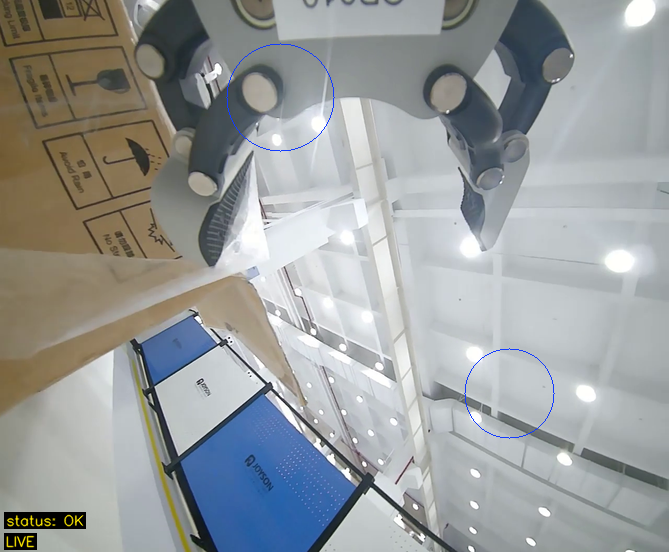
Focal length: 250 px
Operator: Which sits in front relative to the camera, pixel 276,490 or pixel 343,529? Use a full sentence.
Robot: Out of pixel 276,490 and pixel 343,529, closest to the camera is pixel 343,529.
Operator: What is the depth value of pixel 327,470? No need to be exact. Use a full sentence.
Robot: Along the camera's viewing axis, pixel 327,470 is 2.0m out.
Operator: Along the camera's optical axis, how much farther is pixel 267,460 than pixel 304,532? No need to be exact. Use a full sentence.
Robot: Pixel 267,460 is farther from the camera than pixel 304,532 by 0.4m.
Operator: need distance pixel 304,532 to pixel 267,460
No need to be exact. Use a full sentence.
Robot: distance from pixel 304,532 to pixel 267,460 is roughly 0.6m
